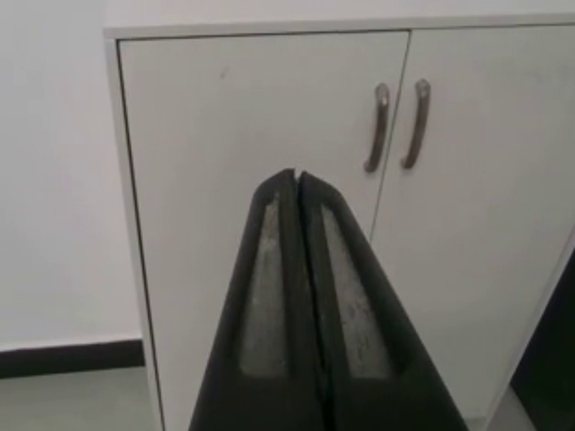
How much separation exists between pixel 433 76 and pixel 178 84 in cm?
20.9

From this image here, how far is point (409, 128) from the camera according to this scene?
0.53 m

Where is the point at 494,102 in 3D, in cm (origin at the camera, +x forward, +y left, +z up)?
(53.7, -17.8, 9.8)

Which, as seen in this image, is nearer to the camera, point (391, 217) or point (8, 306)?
point (391, 217)

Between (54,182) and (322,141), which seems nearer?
(322,141)

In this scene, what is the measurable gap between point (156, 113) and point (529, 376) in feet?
2.68

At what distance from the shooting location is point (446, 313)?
0.71 m

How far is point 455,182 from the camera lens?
0.58 metres

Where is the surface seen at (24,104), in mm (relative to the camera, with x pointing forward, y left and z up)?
(716, 319, 135)

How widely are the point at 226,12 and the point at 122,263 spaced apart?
542 mm

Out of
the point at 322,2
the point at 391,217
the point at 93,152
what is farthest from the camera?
the point at 93,152

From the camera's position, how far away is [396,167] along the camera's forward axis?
558 millimetres

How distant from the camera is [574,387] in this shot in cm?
90.8

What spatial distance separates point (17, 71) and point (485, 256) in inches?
22.36

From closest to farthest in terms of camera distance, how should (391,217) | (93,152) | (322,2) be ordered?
1. (322,2)
2. (391,217)
3. (93,152)

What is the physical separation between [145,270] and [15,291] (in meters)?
0.45

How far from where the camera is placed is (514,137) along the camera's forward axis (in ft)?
1.86

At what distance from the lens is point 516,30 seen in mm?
500

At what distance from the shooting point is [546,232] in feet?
2.16

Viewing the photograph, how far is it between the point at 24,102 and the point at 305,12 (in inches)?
16.49

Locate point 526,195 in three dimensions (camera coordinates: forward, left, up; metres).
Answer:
(0.618, -0.235, 0.020)

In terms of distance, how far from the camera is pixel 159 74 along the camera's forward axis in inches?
17.38
